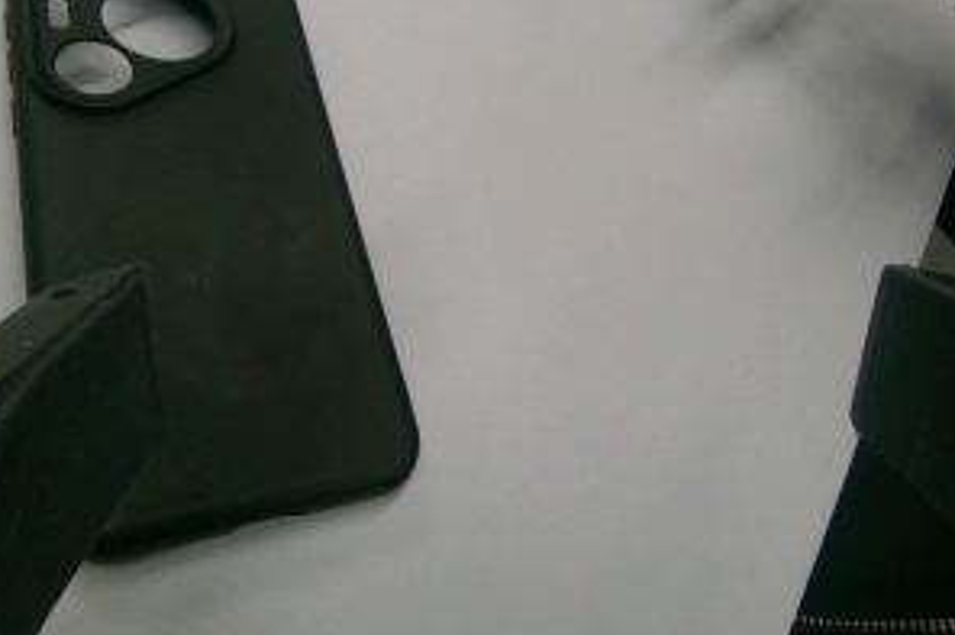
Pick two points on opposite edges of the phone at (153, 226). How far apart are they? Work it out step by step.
Physical size ≈ 7.8 cm
Opposite edges: (25, 261), (343, 175)
Size in the image = √((343 − 25)² + (261 − 175)²) = 329 px
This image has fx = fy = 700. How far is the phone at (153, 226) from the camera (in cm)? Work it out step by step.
Depth = focal length × physical size / size in the image = 700 × 7.8 / 329 = 16.6 cm
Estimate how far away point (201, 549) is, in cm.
14.2
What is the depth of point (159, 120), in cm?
17.4
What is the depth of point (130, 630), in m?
0.132
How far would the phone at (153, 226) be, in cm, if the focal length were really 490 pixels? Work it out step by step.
Depth = focal length × physical size / size in the image = 490 × 7.8 / 329 = 11.6 cm
